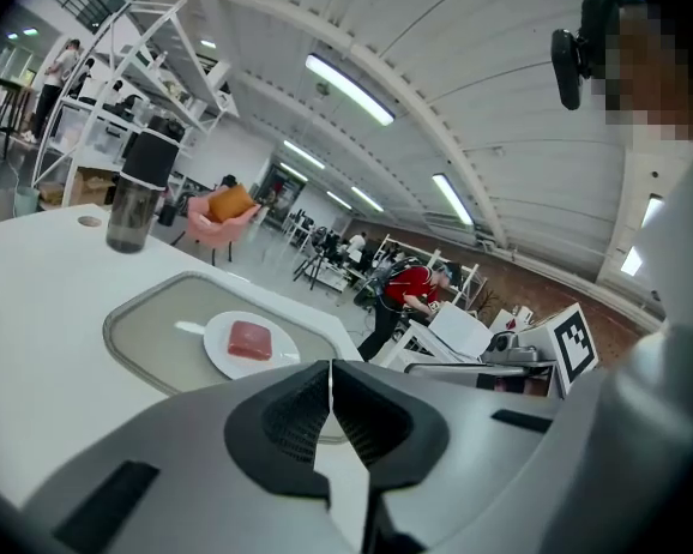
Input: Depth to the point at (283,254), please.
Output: The camera is 411.9 centimeters from the point at (283,254).
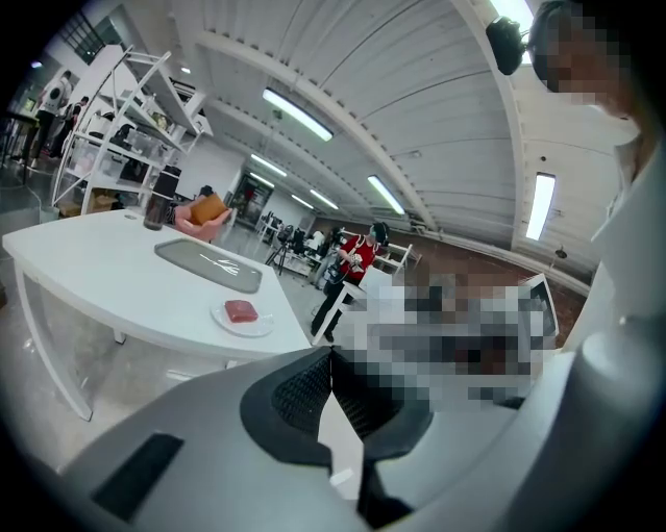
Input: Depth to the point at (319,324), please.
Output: The camera is 196.8 centimeters from the point at (319,324).
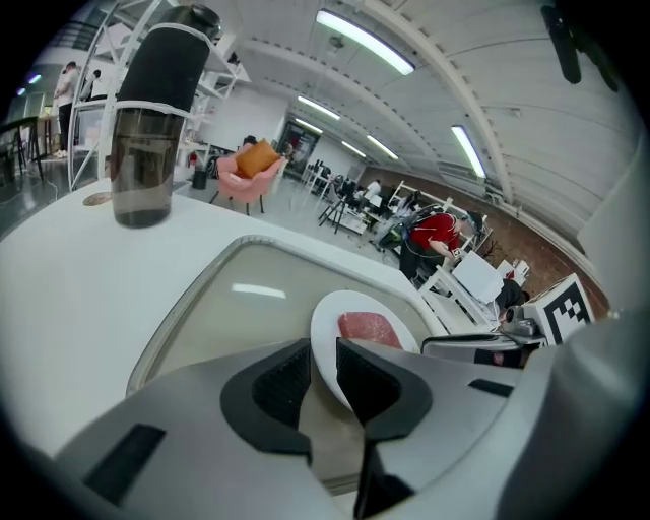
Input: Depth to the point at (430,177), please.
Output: The camera is 375.8 centimeters from the point at (430,177).
